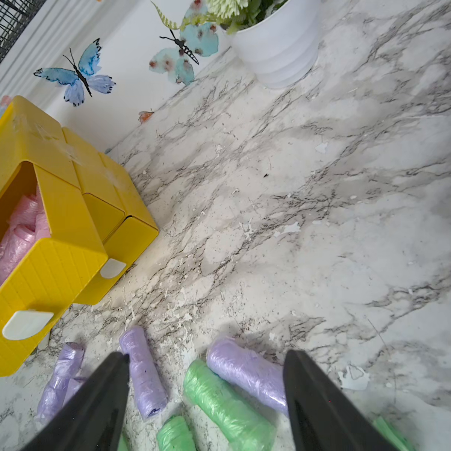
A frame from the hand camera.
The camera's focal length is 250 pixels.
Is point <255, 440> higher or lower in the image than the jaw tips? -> lower
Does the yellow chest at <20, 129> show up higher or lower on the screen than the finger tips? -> higher
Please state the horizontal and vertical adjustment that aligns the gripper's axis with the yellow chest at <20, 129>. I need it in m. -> 0.224 m left, 0.046 m up
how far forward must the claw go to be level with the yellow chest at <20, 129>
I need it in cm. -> 26.3 cm
